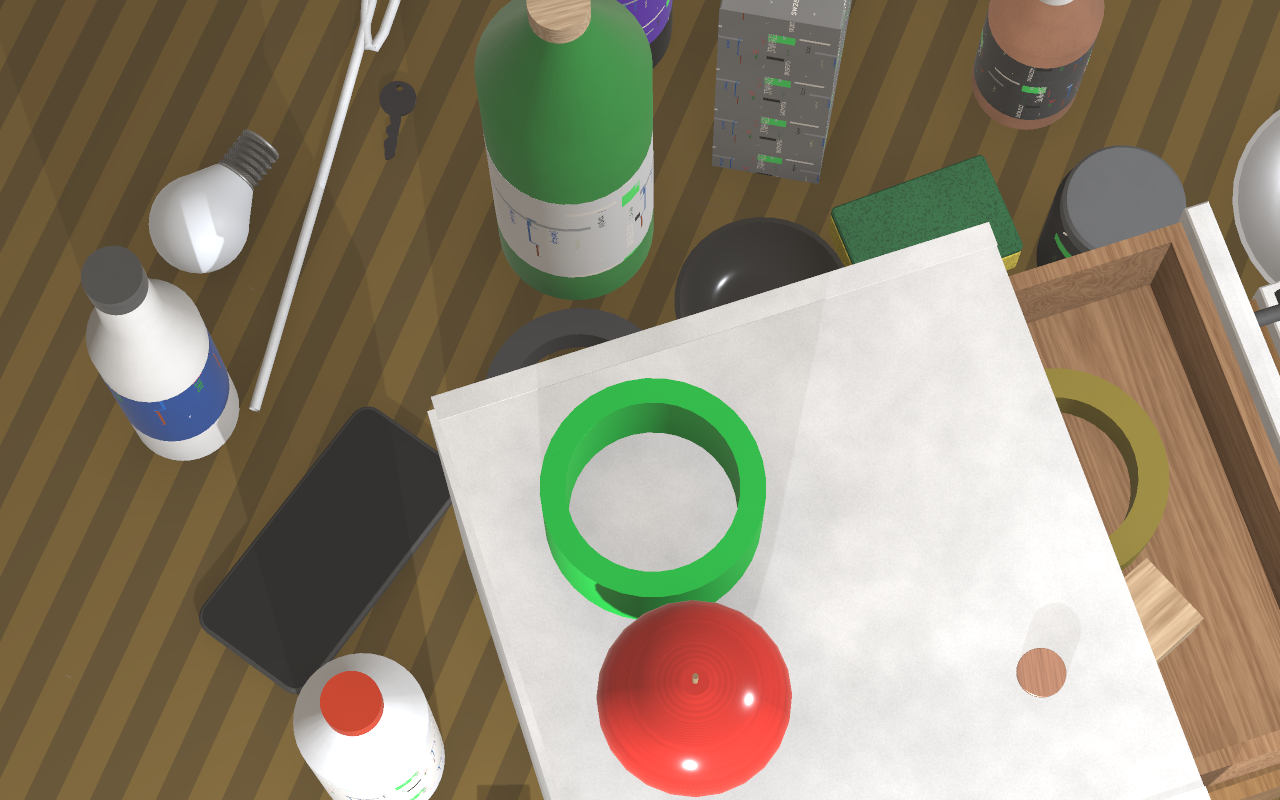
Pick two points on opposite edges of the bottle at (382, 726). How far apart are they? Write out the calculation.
True size ≈ 7.3 cm
Opposite edges: (293, 726), (437, 726)
Size in the image = 437 - 293 = 144 px
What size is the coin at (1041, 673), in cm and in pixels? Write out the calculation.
True size ≈ 2.1 cm
Opposite edges: (1023, 655), (1058, 689)
Size in the image = sqrt((1058 - 1023)^2 + (689 - 655)^2) = 49 px
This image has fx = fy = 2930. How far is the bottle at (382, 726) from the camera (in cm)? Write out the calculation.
Depth = focal length * true size / size in the image = 2930 * 7.3 / 144 = 148.5 cm
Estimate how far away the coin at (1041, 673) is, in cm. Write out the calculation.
Depth = focal length * true size / size in the image = 2930 * 2.1 / 49 = 125.6 cm
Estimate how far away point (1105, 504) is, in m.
1.41
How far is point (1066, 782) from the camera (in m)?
1.28
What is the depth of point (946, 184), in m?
1.64
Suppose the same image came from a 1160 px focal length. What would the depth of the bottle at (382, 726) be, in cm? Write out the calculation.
Depth = focal length * true size / size in the image = 1160 * 7.3 / 144 = 58.8 cm
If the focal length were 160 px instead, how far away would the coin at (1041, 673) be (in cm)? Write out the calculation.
Depth = focal length * true size / size in the image = 160 * 2.1 / 49 = 6.9 cm
